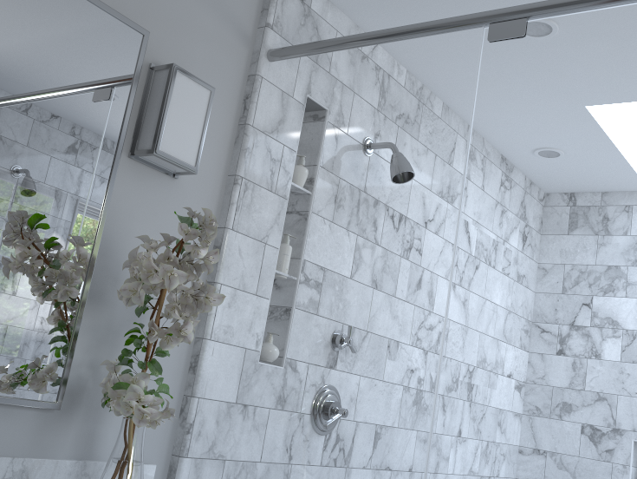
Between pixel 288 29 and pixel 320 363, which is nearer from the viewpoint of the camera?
pixel 288 29

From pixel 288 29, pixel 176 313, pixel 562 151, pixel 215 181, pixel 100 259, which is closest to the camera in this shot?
pixel 176 313

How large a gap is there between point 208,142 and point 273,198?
12.1 ft

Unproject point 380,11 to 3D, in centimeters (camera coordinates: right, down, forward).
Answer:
(21, -79, 264)

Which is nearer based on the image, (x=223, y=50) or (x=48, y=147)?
(x=48, y=147)

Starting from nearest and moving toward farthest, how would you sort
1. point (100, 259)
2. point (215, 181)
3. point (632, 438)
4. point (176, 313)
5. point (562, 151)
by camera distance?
point (176, 313) → point (100, 259) → point (215, 181) → point (632, 438) → point (562, 151)

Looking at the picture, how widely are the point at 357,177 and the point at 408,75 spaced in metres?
1.18

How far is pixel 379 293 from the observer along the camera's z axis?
556 cm

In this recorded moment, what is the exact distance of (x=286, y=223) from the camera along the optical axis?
5.91m

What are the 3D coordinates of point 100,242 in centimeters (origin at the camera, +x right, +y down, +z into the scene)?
(-54, 1, 192)

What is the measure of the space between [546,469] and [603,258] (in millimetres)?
1811

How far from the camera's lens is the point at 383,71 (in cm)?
658

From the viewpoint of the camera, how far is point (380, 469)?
487cm

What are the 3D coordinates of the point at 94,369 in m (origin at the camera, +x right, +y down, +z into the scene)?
(-0.56, 0.32, 1.91)

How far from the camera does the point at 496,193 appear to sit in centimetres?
648

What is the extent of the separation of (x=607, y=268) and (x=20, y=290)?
5.39m

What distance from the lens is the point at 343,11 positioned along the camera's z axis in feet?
8.80

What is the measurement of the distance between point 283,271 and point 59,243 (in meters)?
3.80

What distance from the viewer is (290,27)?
2.45 m

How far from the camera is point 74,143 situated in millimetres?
1823

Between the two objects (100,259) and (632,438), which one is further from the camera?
(632,438)

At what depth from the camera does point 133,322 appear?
6.59 feet

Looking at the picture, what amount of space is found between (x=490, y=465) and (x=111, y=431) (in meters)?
4.02
